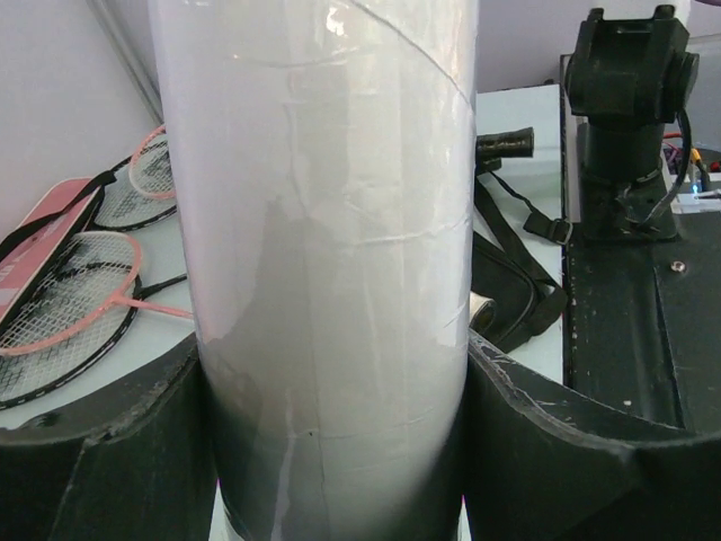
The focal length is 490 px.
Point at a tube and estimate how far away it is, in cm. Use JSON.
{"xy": [319, 87], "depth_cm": 6.9}
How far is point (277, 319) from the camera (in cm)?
8.1
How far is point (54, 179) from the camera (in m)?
0.765
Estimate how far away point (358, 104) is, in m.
0.071
